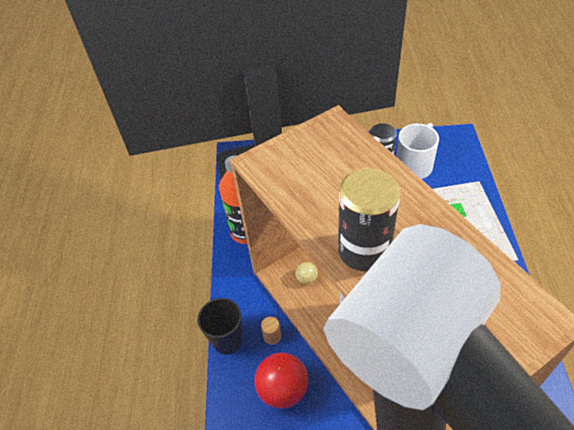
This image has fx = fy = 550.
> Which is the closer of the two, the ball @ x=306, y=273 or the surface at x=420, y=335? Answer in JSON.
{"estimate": "surface at x=420, y=335"}
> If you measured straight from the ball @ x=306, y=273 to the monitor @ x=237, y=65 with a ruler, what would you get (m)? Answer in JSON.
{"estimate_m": 0.385}
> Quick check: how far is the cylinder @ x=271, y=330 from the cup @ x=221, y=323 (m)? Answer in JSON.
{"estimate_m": 0.095}
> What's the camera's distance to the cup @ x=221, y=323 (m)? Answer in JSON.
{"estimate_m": 0.952}
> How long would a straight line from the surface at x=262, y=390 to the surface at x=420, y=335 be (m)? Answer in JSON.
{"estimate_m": 0.667}
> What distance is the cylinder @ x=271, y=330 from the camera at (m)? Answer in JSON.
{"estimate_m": 0.912}
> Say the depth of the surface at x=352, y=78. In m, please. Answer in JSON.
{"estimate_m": 1.035}
